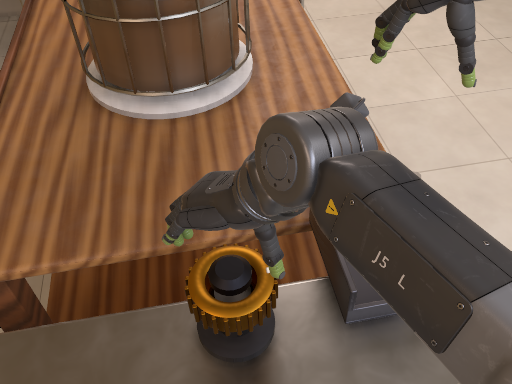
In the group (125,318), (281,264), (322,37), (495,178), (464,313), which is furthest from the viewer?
(322,37)

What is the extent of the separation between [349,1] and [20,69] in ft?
8.756

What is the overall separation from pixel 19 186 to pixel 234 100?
475 millimetres

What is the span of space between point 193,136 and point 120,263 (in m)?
0.447

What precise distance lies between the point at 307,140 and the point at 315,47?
3.247 ft

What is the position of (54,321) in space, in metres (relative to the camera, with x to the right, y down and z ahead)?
(-0.472, 0.303, 1.144)

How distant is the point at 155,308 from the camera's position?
71.7 centimetres

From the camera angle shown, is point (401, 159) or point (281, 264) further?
point (401, 159)

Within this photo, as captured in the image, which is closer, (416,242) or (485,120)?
(416,242)

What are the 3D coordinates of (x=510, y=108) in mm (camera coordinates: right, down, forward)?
(1274, -418, 2447)

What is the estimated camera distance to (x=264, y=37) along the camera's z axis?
1.293 meters

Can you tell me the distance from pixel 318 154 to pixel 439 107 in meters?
2.357

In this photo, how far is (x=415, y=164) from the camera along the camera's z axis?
2.179 metres

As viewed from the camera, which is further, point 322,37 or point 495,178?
point 322,37

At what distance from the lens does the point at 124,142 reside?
1.001m

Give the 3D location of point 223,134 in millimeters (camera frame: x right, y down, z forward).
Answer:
(-67, -119, 1009)

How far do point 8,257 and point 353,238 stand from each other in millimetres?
683

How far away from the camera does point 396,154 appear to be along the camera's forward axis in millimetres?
2230

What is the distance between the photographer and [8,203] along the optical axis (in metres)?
0.888

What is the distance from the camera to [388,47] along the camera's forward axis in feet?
2.016

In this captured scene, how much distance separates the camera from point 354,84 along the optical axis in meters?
2.643

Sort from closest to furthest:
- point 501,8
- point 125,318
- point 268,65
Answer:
point 125,318 → point 268,65 → point 501,8

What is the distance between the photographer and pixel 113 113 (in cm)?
107.3
